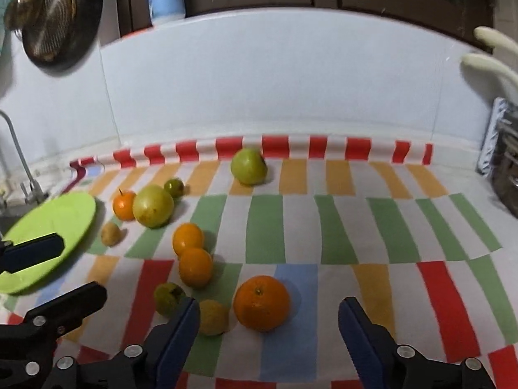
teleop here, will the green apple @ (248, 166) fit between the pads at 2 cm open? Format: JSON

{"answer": false}

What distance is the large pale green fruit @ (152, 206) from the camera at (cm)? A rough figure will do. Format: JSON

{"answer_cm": 26}

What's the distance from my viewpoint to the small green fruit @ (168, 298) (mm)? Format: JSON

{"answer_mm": 182}

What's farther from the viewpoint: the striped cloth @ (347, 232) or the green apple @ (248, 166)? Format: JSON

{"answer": "green apple"}

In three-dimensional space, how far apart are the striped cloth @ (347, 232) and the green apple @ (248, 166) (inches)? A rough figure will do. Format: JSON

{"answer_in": 6}

